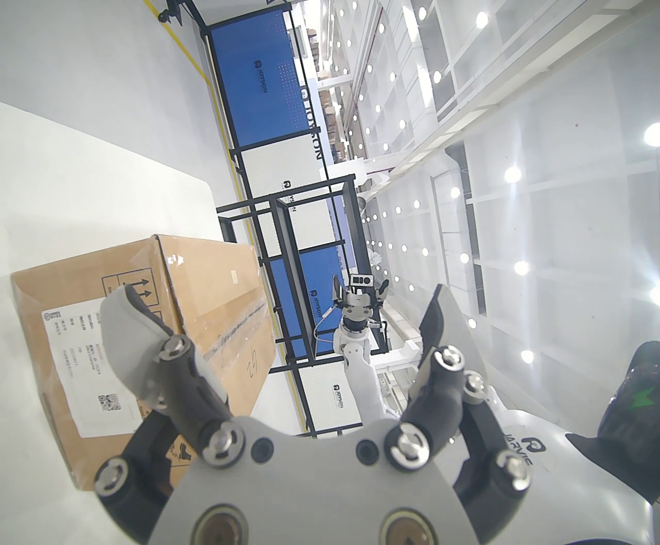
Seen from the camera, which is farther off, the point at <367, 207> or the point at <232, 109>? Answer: The point at <367, 207>
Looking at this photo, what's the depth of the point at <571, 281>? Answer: 3.05 m
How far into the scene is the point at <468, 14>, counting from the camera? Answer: 3.13 m
